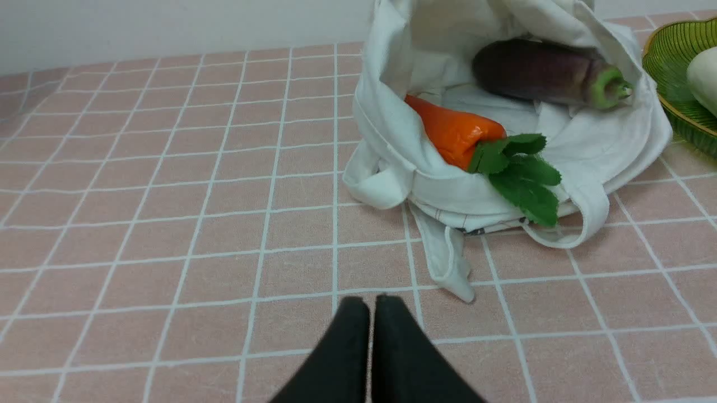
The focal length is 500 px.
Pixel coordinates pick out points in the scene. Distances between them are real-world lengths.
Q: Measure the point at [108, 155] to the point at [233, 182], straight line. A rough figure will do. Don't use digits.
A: Twelve centimetres
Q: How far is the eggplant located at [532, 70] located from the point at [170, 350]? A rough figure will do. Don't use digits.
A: Thirty-two centimetres
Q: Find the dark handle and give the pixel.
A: Not in view
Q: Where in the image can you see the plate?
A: [667, 51]
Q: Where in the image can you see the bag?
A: [587, 145]
